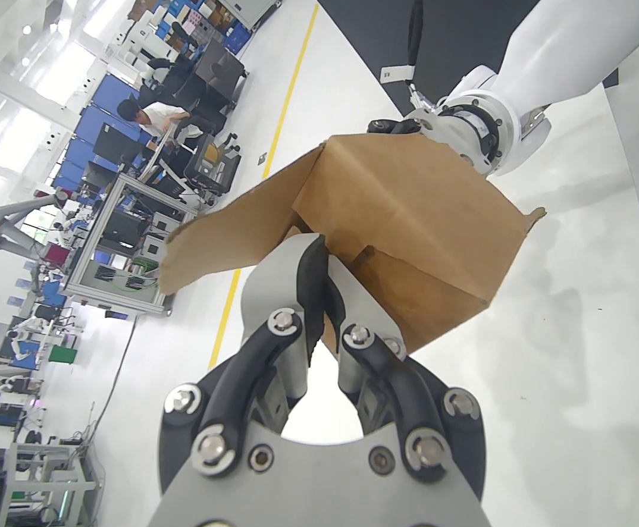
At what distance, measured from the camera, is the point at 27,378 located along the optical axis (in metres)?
6.66

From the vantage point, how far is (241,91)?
13.512ft

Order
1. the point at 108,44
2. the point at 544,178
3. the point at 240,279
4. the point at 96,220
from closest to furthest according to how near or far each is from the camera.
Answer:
the point at 544,178 < the point at 240,279 < the point at 96,220 < the point at 108,44

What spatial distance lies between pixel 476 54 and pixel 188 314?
2677mm

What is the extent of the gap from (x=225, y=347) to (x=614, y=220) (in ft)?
6.77

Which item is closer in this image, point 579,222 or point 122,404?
point 579,222

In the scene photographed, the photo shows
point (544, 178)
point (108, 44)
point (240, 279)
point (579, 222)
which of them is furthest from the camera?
point (108, 44)

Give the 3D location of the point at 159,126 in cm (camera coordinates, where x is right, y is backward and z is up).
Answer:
(-161.6, -279.9, 138.5)

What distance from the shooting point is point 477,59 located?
35.79 inches

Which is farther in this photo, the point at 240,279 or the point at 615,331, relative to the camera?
the point at 240,279

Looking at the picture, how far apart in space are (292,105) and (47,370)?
948.1 centimetres

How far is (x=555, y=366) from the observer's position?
30.1cm

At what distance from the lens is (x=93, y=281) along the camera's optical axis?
2531 mm

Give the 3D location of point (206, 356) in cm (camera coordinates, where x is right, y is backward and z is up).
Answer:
(-84.3, -212.0, -69.7)

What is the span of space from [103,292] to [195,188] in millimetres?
1379

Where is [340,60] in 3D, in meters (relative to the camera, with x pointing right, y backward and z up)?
(0.179, -2.342, 1.719)

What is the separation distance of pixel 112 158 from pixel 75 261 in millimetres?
1069

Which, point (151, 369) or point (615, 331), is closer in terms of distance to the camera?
point (615, 331)

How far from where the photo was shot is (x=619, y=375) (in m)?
0.26

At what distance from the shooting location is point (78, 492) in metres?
2.58

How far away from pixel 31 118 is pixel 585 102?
9.35m

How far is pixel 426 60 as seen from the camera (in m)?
0.95

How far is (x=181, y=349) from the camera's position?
2459 mm
